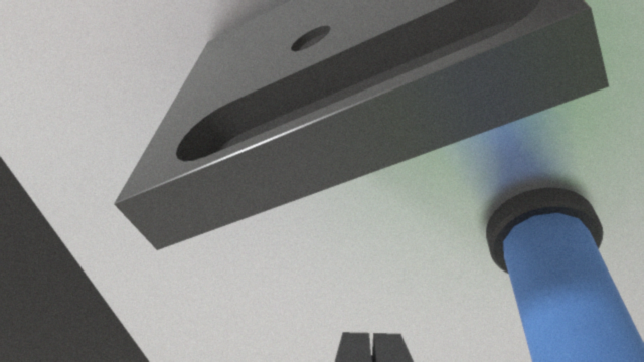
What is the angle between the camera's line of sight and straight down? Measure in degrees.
38°

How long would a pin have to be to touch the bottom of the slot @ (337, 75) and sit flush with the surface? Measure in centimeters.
2 centimetres

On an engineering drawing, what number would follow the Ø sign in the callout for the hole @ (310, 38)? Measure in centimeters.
2 centimetres

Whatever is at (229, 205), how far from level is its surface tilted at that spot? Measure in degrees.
0°

